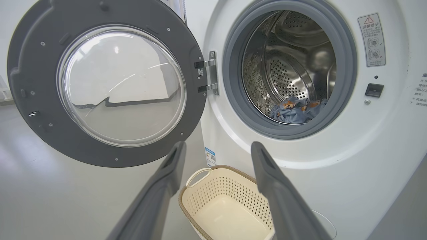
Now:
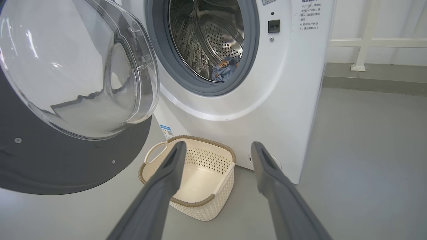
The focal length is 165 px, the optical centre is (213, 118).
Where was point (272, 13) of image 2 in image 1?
[376, 77]
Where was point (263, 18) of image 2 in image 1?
[362, 79]
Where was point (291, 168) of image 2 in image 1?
[349, 237]
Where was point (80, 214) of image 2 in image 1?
[113, 216]
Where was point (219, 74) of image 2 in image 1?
[282, 114]
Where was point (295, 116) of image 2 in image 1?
[375, 189]
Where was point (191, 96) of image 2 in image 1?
[247, 131]
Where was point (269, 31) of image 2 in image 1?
[367, 94]
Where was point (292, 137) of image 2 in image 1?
[363, 210]
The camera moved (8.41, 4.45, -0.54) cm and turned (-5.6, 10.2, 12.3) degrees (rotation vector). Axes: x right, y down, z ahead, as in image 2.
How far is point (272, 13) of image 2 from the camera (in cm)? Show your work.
Same point in image 1: (376, 77)
Lens distortion: too large to triangulate
Depth by eye ≈ 28.7 cm
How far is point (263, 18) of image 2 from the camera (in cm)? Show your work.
Same point in image 1: (362, 79)
Lens distortion: too large to triangulate
Depth by eye ≈ 29.8 cm
